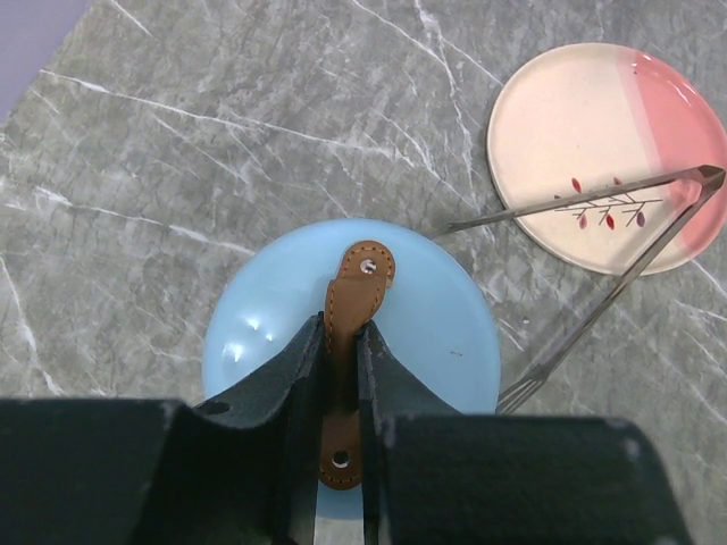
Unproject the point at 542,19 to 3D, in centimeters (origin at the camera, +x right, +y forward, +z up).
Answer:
(16.8, 41.0, 23.8)

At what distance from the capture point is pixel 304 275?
0.529 ft

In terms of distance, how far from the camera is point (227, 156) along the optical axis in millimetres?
360

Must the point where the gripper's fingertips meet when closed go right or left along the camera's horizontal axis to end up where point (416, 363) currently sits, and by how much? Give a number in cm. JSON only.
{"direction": "right", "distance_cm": 2.5}

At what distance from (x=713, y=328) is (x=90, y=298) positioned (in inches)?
19.08

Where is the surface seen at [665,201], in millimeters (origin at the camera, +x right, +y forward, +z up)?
(251, 364, 61)

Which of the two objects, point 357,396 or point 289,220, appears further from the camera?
point 289,220

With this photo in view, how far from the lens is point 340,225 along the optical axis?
16.7cm

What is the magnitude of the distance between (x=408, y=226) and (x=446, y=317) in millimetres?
202

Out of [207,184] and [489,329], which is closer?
[489,329]

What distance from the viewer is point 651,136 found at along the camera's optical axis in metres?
0.378

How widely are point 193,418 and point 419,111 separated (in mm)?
379

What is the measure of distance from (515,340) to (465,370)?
0.200m

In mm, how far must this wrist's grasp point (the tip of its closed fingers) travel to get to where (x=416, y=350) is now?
28

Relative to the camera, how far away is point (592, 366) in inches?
13.33

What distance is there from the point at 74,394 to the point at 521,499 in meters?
0.362

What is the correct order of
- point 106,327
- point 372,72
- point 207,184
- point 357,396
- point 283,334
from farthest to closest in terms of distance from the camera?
1. point 372,72
2. point 207,184
3. point 106,327
4. point 283,334
5. point 357,396

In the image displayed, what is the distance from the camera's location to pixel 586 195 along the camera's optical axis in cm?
36.0

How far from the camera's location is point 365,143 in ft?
1.213

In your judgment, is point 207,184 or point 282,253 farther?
point 207,184

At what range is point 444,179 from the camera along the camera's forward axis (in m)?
0.367

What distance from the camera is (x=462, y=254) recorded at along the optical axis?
35.3 centimetres

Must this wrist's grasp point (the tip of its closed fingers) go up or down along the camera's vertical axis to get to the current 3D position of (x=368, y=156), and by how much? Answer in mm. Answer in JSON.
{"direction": "up", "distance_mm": 116}

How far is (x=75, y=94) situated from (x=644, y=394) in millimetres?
514

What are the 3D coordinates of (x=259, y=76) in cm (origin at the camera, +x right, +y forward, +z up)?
(-8.8, 37.9, 17.0)

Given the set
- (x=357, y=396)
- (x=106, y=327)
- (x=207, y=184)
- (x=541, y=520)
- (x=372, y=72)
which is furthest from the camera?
(x=372, y=72)

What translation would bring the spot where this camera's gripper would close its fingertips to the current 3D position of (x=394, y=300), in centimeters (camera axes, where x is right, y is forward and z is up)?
(1.8, 1.2, 0.9)
